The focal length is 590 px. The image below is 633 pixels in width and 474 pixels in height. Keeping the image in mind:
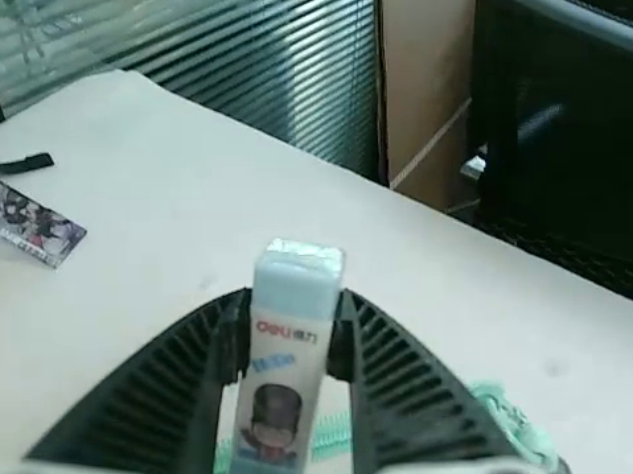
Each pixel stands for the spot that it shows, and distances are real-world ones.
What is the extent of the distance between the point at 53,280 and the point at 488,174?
1.610 ft

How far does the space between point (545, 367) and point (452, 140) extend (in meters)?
1.030

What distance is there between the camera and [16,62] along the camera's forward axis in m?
0.673

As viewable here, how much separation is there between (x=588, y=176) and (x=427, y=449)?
1.831 feet

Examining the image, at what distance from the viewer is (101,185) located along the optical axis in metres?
0.585

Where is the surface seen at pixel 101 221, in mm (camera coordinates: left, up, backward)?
(200, 15, -550)

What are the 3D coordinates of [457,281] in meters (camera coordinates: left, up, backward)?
(-0.118, -0.037, -0.500)

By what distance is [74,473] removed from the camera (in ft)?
0.255

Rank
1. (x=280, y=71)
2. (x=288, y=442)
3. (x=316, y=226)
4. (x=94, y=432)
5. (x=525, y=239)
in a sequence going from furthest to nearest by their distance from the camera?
1. (x=280, y=71)
2. (x=525, y=239)
3. (x=316, y=226)
4. (x=288, y=442)
5. (x=94, y=432)

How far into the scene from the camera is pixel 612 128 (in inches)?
20.17

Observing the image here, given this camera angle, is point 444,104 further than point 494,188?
Yes

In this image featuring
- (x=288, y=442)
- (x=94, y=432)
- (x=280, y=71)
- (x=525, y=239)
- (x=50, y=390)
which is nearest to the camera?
(x=94, y=432)

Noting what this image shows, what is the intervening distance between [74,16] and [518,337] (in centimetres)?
61.1

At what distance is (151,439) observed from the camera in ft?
0.293

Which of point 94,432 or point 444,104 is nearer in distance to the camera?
point 94,432

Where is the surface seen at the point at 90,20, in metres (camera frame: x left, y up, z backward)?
(0.278, 0.267, -0.721)

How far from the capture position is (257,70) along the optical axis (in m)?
0.957

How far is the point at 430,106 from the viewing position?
1.252 meters

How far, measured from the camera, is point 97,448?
8.6cm

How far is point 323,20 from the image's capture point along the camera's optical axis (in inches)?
40.07

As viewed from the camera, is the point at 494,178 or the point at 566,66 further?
the point at 494,178

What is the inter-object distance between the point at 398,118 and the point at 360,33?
0.583ft

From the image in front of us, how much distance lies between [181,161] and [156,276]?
0.159 meters
